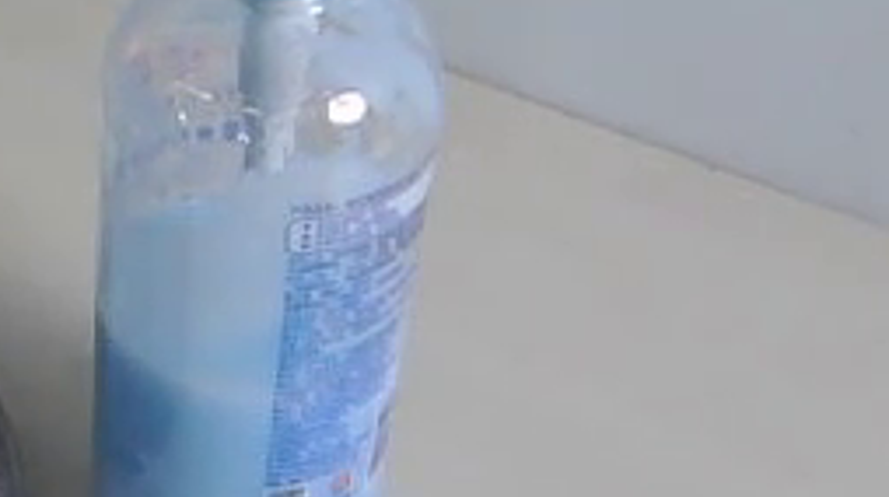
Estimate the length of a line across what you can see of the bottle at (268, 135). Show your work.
Physical size ~ 8.4 cm
Endpoints: (105, 131), (437, 140)
Apparent size = sqrt((437 - 105)**2 + (140 - 131)**2) = 332 px
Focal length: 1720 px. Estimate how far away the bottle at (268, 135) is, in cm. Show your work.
Depth = focal length * physical size / apparent size = 1720 * 8.4 / 332 = 43.5 cm
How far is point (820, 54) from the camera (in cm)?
65.4
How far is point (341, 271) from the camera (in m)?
0.426
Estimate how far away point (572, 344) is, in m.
0.608
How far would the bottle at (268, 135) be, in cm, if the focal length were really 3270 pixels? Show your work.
Depth = focal length * physical size / apparent size = 3270 * 8.4 / 332 = 82.7 cm
